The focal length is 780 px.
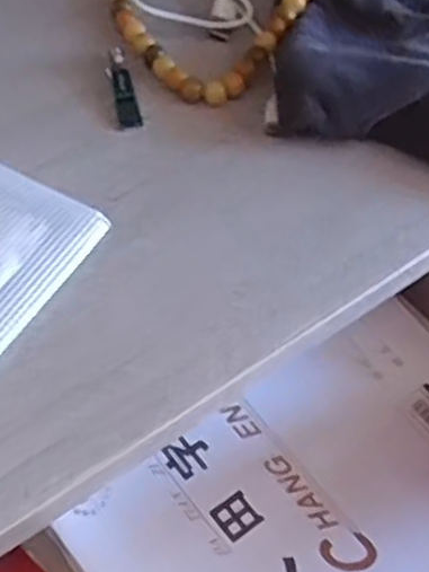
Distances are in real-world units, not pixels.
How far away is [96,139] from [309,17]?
139mm

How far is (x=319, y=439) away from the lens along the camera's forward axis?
44.1cm

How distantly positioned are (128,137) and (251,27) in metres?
0.116

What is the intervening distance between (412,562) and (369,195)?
0.188m

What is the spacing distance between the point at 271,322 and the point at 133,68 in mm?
172

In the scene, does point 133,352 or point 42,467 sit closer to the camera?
point 42,467

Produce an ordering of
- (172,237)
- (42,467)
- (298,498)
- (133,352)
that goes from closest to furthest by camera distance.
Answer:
(42,467) < (133,352) < (172,237) < (298,498)

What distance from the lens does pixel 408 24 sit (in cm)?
45.1

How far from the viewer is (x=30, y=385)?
1.043 ft

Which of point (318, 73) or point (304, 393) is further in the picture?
point (304, 393)

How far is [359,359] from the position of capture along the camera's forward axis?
0.476 metres

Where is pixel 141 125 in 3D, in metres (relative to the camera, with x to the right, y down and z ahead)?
(-0.039, -0.082, 0.418)

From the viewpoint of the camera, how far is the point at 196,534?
15.68 inches

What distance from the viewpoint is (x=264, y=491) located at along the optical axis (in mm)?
417

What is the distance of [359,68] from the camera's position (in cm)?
40.9

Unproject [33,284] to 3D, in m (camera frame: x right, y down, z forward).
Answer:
(-0.080, 0.000, 0.341)

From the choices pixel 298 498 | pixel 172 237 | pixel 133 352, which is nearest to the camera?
pixel 133 352

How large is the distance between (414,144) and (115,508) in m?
0.240

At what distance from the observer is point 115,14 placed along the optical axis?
462 mm

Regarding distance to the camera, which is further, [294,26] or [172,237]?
[294,26]

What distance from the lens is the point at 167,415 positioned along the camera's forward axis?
1.049 feet

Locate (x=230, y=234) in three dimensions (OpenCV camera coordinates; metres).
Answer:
(0.007, -0.024, 0.379)

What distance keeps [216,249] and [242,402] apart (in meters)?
0.111
